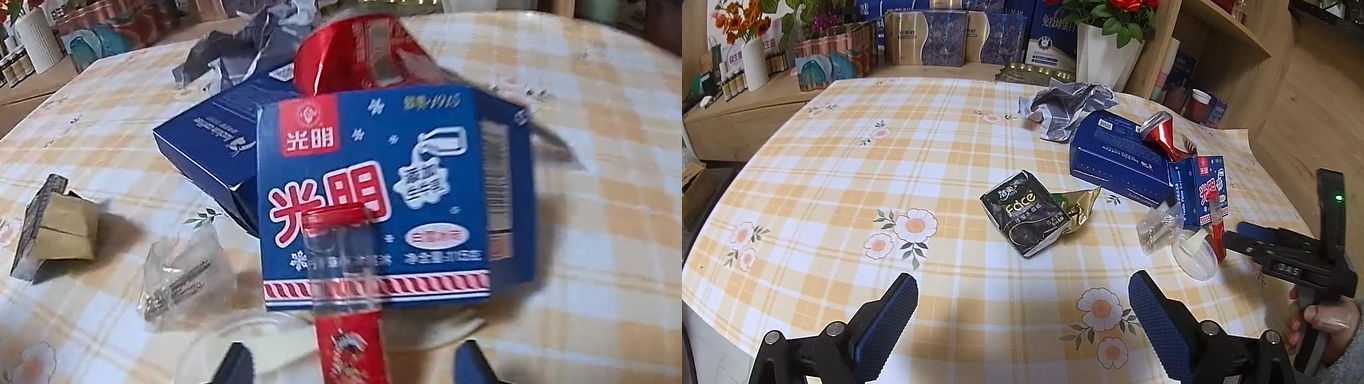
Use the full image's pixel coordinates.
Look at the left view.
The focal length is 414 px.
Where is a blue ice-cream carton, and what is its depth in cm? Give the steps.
Location: (388, 195)
Edge pixels: (388, 88), (401, 305)
Span in pixels = sqrt((401 - 388)^2 + (305 - 88)^2) = 217 px
Physical span: about 7.8 cm
Depth = focal length * physical span / span in pixels = 414 * 7.8 / 217 = 14.9 cm
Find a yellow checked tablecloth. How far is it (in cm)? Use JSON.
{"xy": [654, 254], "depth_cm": 17.4}
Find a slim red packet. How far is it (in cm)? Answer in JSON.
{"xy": [357, 378], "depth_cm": 13.3}
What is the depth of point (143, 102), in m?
0.383
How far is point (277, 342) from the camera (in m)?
0.161
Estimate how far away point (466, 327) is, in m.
0.164
